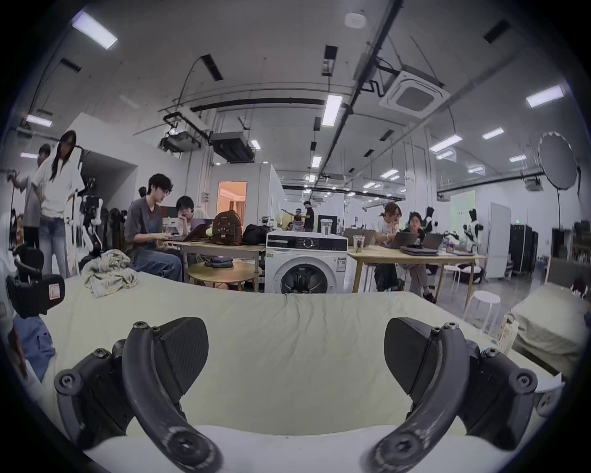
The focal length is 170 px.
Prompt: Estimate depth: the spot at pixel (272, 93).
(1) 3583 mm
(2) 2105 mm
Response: (1)

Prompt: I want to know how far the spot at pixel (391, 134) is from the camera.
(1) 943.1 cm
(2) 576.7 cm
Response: (2)

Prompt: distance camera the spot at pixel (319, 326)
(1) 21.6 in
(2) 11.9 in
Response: (1)

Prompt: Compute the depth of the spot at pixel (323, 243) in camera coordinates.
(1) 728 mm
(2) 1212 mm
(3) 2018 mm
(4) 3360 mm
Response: (2)

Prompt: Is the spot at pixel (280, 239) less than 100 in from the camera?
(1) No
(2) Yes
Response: (2)

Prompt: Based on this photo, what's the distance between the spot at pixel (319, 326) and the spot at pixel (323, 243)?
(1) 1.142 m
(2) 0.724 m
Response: (2)

